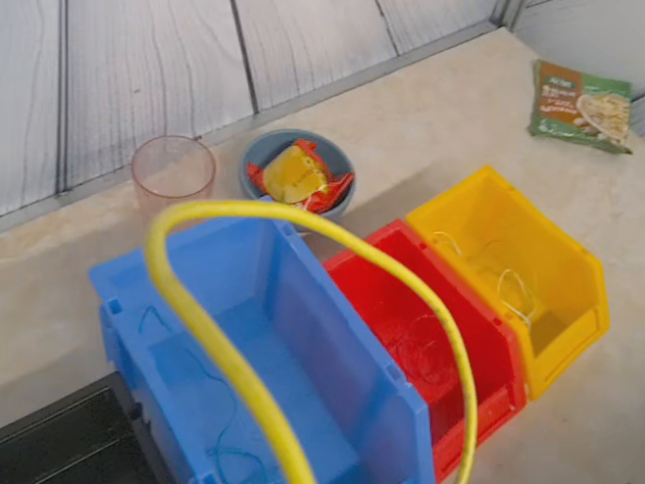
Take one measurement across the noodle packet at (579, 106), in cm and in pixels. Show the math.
Actual size ≈ 12.0 cm
Edge pixels: (534, 96), (629, 118)
Size in pixels = sqrt((629 - 534)^2 + (118 - 96)^2) = 98 px
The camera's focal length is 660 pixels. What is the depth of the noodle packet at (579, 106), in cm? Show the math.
Distance from the camera = focal length * actual size / size in pixels = 660 * 12.0 / 98 = 80.8 cm
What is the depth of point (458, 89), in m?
0.83
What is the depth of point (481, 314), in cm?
52.8
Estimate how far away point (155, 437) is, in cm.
44.5
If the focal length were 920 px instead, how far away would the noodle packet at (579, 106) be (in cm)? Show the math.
Distance from the camera = focal length * actual size / size in pixels = 920 * 12.0 / 98 = 112.7 cm
